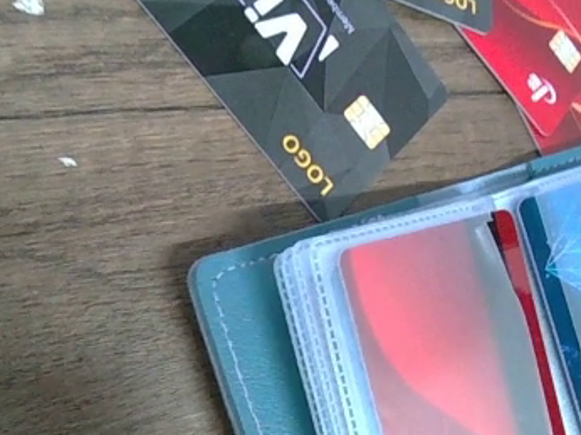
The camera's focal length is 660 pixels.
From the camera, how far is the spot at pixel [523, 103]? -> The spot at pixel [523, 103] sits about 18.3 cm away.
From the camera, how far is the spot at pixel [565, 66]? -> The spot at pixel [565, 66] sits about 19.5 cm away.
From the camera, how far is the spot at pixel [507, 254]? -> The spot at pixel [507, 254] sits about 15.0 cm away.
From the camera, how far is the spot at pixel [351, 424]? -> The spot at pixel [351, 424] sits about 11.8 cm away.
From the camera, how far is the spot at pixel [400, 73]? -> The spot at pixel [400, 73] sits about 16.5 cm away.
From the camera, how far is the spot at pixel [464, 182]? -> The spot at pixel [464, 182] sits about 16.3 cm away.
